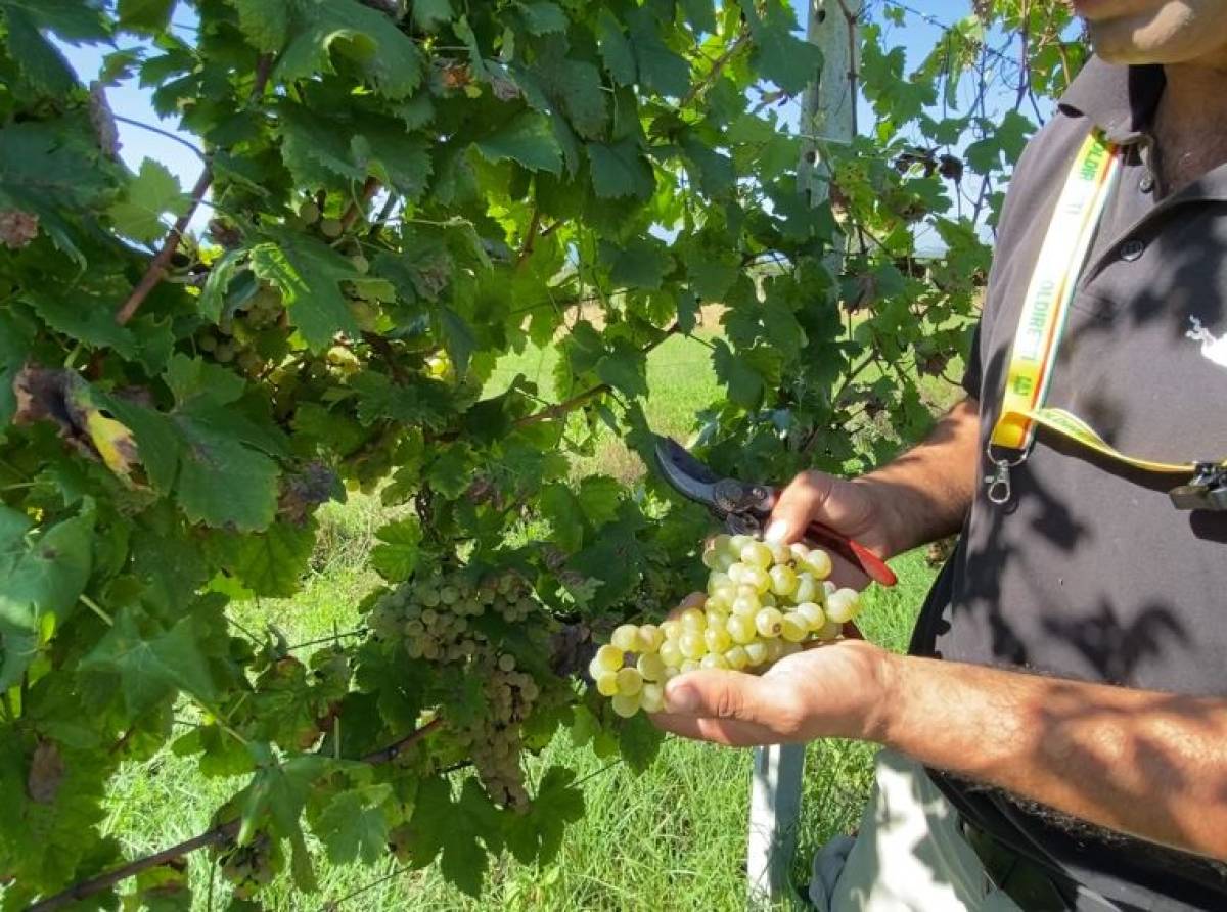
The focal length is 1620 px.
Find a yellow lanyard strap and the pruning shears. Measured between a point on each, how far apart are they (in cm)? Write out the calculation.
Yellow lanyard strap: pixel (1053, 291), depth ≈ 107.9 cm
Pruning shears: pixel (754, 506), depth ≈ 114.0 cm
Offset across the image ≈ 24.2 cm
Depth offset = 114.0 − 107.9 = 6.1 cm
Distance = √(offset across the image² + depth offset²) = √(24.2² + 6.1²) = 25.0 cm
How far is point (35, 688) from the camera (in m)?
0.945
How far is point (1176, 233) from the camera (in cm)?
101.2
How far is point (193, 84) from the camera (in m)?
0.941
